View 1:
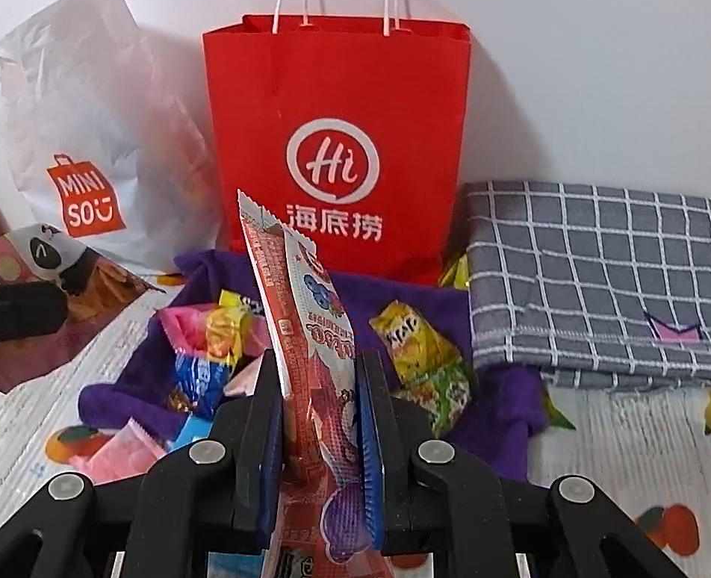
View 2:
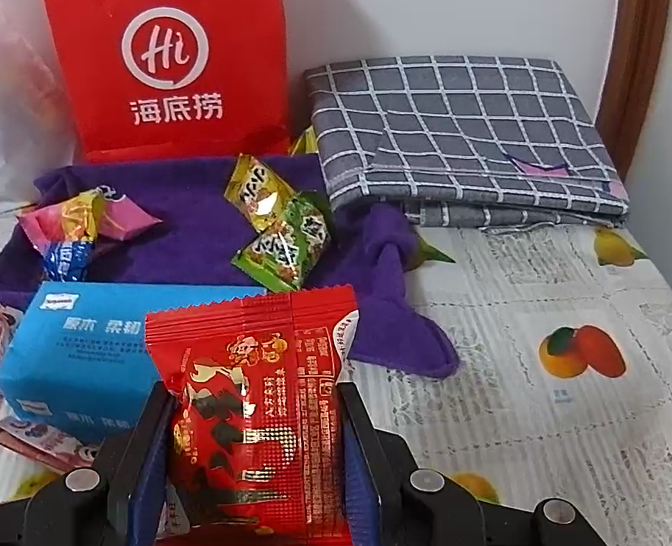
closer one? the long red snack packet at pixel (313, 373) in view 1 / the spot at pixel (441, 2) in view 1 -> The long red snack packet at pixel (313, 373) in view 1
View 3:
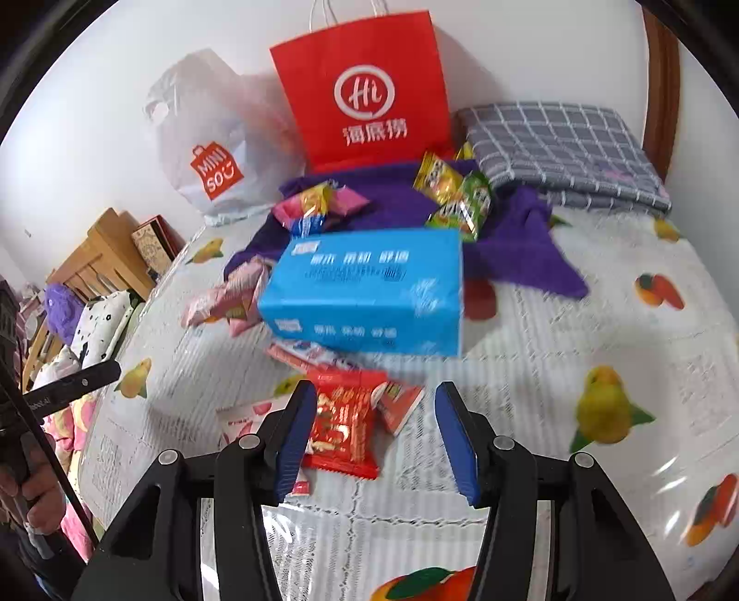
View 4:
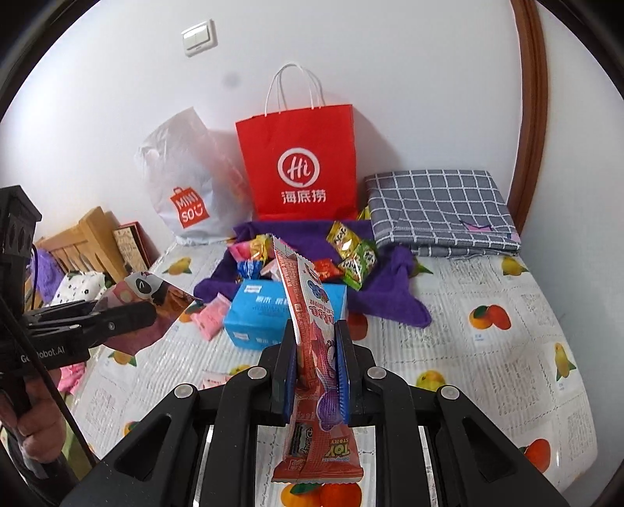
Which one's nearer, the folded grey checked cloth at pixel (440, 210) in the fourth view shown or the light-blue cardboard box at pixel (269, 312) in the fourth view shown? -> The light-blue cardboard box
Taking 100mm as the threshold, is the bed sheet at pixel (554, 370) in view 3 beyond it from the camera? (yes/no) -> Yes
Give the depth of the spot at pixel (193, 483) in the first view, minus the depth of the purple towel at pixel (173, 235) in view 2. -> -315mm
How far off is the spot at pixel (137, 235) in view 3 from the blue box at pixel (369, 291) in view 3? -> 882mm
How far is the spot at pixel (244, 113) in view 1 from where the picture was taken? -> 372mm
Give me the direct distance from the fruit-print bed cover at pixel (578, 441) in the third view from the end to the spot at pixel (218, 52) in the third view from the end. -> 423mm
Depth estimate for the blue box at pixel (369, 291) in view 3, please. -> 188mm
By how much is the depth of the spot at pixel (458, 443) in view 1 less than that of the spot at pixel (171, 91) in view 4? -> 60mm
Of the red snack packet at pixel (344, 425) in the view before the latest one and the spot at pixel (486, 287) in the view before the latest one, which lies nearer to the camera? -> The red snack packet at pixel (344, 425) in the view before the latest one
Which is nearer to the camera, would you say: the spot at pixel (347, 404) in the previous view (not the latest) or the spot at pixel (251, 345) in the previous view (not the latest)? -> The spot at pixel (347, 404) in the previous view (not the latest)
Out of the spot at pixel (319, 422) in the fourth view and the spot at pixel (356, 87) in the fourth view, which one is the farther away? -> The spot at pixel (356, 87) in the fourth view
